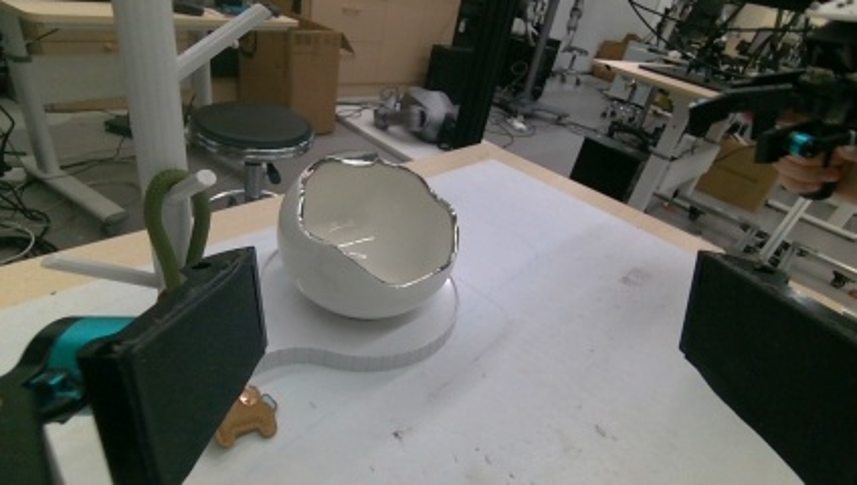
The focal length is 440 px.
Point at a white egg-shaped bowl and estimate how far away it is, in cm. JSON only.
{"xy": [366, 227], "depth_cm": 37.1}
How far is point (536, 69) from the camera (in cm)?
365.2
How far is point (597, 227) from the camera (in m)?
0.600
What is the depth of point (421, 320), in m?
0.351
